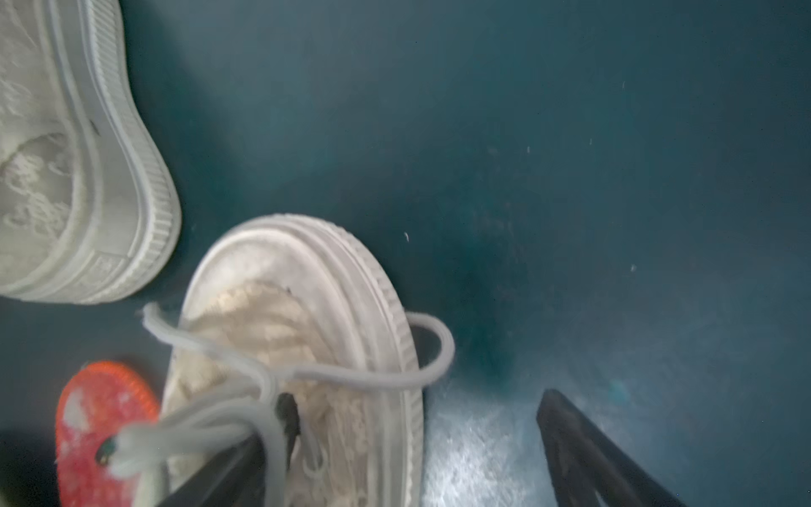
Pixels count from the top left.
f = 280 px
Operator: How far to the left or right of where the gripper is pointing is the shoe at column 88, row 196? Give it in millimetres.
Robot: Should be 147 millimetres left.
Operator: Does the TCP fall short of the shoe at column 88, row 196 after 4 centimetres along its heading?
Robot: Yes
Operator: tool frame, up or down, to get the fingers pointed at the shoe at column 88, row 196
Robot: You'd move up.
